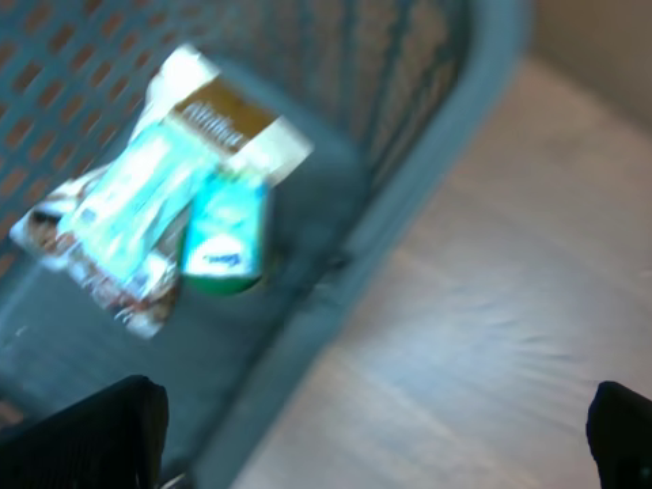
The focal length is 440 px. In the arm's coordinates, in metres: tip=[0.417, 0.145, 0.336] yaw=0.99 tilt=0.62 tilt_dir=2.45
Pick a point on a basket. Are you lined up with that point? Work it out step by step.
Basket: pixel (381, 72)
Spot straight below the gripper: (343, 333)
Error right in the picture: about 0.020 m
Error up in the picture: about 0.184 m
Picture right, in the arm's axes = (cos(yaw), sin(yaw)) = (cos(0.99), sin(0.99)) = (0.549, 0.836)
Picture up, in the arm's axes = (-sin(yaw), cos(yaw)) = (-0.836, 0.549)
Move = error right * picture right + error up * picture up = 0.020 * (0.549, 0.836) + 0.184 * (-0.836, 0.549) = (-0.143, 0.118) m
Goal = tip + move = (0.417, 0.145) + (-0.143, 0.118) = (0.274, 0.263) m
Length of the move = sqrt((-0.143)^2 + 0.118^2) = 0.185 m
Lined up (within 0.02 m)? 0.185 >= 0.02, so no
